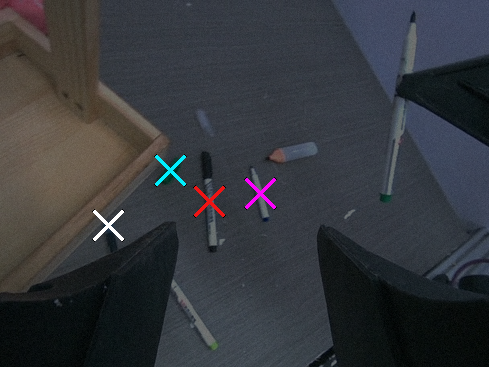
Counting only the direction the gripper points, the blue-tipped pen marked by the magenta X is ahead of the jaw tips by twenty-one centimetres.
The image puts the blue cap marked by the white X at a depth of thirty-six centimetres.
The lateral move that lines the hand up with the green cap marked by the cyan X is ten centimetres left.
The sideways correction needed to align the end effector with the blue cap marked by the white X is sixteen centimetres left.
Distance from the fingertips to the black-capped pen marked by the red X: twenty-eight centimetres.
